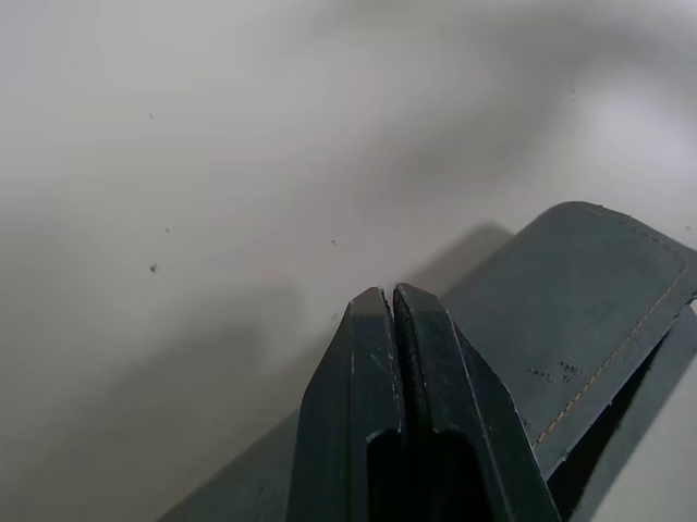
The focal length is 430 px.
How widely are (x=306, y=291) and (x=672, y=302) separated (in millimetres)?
104

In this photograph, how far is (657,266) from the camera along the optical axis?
0.123 m

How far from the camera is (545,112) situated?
209mm

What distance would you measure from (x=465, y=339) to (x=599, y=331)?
2.29 inches

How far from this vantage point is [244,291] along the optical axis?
132mm

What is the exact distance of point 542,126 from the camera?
0.669 ft

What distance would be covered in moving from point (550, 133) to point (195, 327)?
180 millimetres

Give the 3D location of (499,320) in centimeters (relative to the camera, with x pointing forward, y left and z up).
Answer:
(11.4, -4.0, -1.5)

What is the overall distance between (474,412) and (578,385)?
2.07 inches

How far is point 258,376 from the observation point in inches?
4.78

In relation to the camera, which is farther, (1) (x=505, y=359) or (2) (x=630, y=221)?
(2) (x=630, y=221)

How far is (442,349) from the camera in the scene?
6.8 cm

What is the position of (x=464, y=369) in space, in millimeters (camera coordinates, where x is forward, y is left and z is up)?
(66, -18, -16)

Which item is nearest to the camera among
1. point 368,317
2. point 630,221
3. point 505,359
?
point 368,317

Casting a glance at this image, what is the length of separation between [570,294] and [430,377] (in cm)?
7.4

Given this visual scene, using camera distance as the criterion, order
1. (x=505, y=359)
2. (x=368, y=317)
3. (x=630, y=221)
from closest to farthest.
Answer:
(x=368, y=317)
(x=505, y=359)
(x=630, y=221)

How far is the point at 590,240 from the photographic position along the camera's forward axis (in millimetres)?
133

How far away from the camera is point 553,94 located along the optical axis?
217 millimetres

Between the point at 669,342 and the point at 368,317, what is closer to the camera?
the point at 368,317

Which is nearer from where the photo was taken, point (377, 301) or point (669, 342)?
point (377, 301)

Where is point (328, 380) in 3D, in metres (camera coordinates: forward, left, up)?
(0.068, 0.003, -0.018)

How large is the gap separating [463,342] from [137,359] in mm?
89

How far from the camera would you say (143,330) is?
0.393 feet
